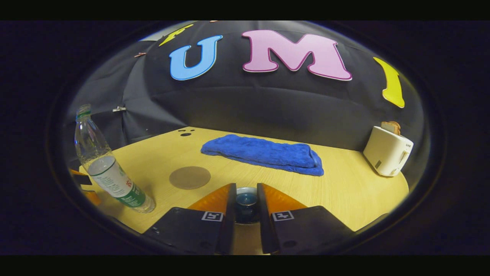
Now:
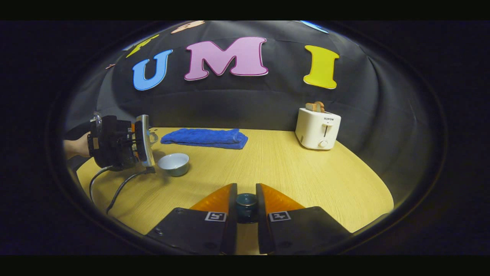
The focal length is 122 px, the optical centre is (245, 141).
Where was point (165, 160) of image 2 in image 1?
hidden
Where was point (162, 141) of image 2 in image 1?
[203, 150]
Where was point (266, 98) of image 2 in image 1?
[344, 110]
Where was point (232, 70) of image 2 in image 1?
[310, 68]
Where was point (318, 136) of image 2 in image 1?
[396, 163]
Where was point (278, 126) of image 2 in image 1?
[346, 144]
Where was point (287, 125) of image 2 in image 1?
[356, 144]
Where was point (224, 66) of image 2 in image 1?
[299, 61]
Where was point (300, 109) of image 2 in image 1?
[375, 128]
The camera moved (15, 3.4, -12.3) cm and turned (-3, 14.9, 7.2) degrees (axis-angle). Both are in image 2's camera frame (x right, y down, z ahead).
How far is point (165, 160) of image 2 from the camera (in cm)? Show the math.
Same point in image 1: hidden, so can't triangulate
Depth by eye ~ 28.5 cm
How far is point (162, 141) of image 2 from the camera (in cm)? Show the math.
Same point in image 1: (203, 150)
Lens distortion: too large to triangulate
Depth by eye ~ 45.7 cm
